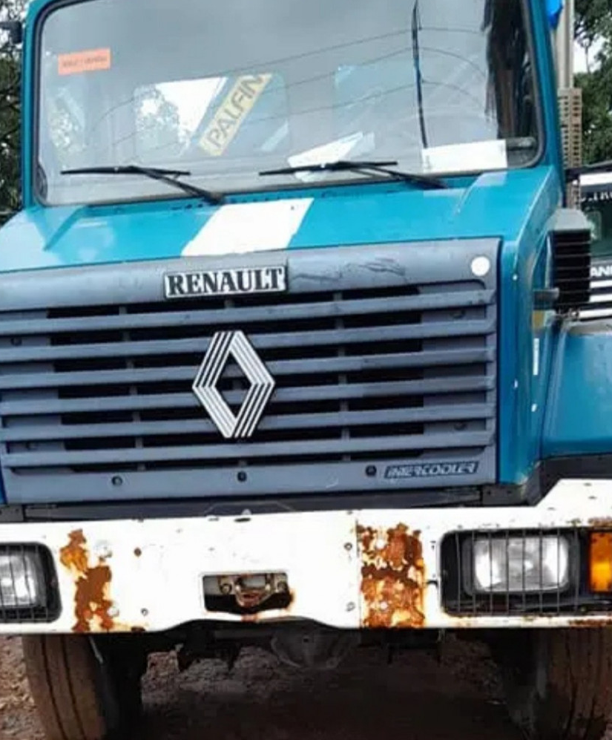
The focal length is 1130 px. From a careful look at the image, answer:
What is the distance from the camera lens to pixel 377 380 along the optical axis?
3093 mm

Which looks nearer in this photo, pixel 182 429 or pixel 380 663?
pixel 182 429

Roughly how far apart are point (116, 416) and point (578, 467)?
1364 mm

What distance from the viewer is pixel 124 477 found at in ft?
10.6

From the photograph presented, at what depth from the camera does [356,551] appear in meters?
3.00

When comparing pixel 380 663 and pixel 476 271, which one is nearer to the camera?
pixel 476 271

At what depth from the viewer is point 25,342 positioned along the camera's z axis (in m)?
3.21

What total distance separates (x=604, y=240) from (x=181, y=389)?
32.2 ft

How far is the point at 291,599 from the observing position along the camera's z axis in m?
3.05

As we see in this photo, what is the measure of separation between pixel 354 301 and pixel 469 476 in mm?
575

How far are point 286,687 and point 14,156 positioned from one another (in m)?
15.2

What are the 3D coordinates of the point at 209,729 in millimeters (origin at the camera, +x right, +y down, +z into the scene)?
(-371, 1382, 4337)

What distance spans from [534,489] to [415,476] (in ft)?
1.27

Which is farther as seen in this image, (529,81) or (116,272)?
(529,81)

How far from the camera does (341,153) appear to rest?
12.3 feet

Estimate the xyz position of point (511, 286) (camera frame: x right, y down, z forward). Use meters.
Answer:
(0.55, -0.22, 3.02)

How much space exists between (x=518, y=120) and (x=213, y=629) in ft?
6.48

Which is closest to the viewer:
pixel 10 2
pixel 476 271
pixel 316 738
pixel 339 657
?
pixel 476 271

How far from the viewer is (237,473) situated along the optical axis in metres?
3.18

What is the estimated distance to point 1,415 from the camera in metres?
3.26

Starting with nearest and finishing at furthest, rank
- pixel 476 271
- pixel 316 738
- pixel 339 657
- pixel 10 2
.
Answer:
pixel 476 271 < pixel 339 657 < pixel 316 738 < pixel 10 2

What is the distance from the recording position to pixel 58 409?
3.20m

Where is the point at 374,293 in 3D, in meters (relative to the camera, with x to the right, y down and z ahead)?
(0.19, -0.21, 3.05)
